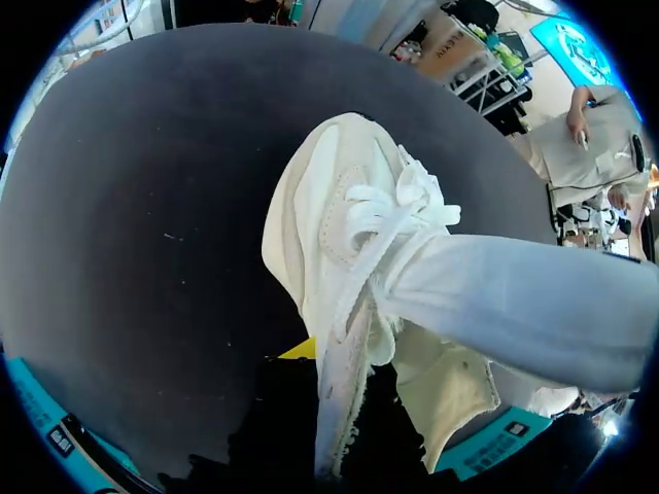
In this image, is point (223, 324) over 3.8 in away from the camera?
yep
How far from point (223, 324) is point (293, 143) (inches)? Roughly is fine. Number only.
7
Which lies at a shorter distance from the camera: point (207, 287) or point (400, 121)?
point (207, 287)
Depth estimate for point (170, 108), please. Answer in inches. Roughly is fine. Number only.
6
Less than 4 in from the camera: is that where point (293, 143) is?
nope
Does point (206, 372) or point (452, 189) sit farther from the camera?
point (452, 189)
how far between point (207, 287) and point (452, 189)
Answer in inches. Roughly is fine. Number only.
11
